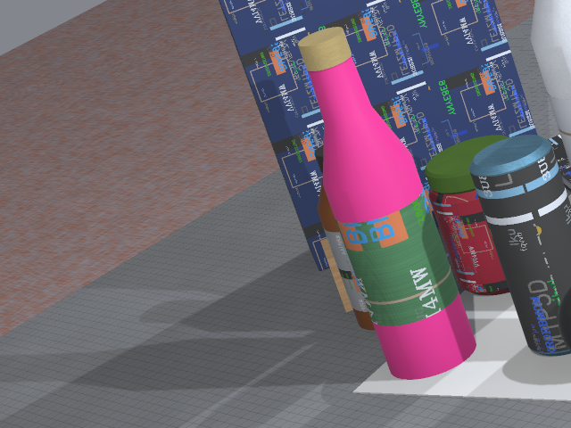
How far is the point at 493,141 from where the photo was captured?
145.2cm

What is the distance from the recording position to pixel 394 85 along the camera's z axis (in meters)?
1.569

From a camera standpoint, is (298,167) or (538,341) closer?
(538,341)

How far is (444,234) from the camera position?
1450mm

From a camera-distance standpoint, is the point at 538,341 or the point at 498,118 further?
the point at 498,118

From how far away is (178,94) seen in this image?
517.2cm

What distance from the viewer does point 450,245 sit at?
1.450 meters

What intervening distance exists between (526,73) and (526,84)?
0.030m

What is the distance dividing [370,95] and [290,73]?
0.207ft

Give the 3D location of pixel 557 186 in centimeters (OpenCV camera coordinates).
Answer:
(16.7, -1.7, 129.7)

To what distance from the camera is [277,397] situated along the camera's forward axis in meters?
1.420

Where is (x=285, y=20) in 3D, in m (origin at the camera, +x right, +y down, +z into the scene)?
(0.000, -0.142, 1.544)

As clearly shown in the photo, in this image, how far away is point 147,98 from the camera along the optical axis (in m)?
5.233

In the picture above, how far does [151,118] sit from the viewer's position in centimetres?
505.7

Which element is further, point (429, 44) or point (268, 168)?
point (268, 168)

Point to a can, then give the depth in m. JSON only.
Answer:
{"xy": [528, 231], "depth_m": 1.295}

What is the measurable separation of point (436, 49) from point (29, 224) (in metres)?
3.112

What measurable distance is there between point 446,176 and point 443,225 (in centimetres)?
3.9
